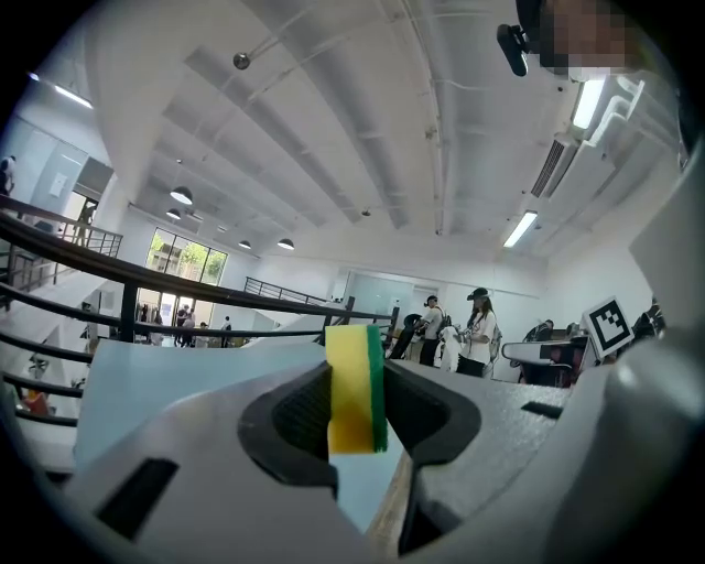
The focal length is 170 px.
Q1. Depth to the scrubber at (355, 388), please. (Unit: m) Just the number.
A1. 0.09

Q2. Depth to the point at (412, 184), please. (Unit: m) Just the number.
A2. 3.12

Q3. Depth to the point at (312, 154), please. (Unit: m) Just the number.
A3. 2.98

